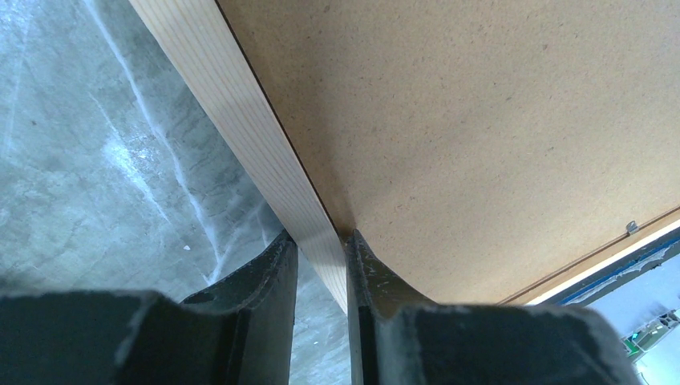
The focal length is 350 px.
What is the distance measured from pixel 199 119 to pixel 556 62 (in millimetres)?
132

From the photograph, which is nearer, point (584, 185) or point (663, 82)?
point (663, 82)

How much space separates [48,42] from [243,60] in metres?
0.045

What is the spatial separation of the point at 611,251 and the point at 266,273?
30.7 centimetres

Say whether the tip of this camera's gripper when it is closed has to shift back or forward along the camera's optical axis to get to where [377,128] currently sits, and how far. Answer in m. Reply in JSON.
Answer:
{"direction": "back", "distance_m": 0.028}

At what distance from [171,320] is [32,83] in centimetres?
8.3

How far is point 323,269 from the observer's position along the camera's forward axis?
0.158 meters

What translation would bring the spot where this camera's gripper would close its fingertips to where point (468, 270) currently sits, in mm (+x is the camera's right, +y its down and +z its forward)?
(89, 31, 71)

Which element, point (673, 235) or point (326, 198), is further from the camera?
point (673, 235)

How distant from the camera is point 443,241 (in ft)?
0.609

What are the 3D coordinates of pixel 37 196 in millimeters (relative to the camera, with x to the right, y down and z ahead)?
(-90, 0, 102)

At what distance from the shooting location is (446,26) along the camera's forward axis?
0.105m

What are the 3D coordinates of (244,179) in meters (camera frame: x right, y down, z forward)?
(-0.034, -0.006, 0.125)

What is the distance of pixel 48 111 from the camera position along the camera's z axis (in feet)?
0.293

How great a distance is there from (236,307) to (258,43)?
6.6 cm

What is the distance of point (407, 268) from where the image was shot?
0.191m

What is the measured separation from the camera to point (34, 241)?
0.110 meters

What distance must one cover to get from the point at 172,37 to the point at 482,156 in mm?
126

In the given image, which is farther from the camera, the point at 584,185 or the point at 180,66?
the point at 584,185

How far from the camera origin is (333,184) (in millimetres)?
132

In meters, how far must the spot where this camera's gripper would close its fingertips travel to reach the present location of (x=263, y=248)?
0.028

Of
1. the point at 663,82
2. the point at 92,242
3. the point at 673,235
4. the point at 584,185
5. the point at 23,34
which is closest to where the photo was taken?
the point at 23,34

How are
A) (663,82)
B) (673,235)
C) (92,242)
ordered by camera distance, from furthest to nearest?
(673,235) > (663,82) > (92,242)

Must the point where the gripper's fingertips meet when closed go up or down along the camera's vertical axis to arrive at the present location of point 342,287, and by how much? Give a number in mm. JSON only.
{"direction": "down", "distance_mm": 29}

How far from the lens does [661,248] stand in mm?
362

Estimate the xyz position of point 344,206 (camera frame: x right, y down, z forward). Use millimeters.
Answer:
(2, 5, 141)

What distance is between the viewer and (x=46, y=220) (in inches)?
4.22
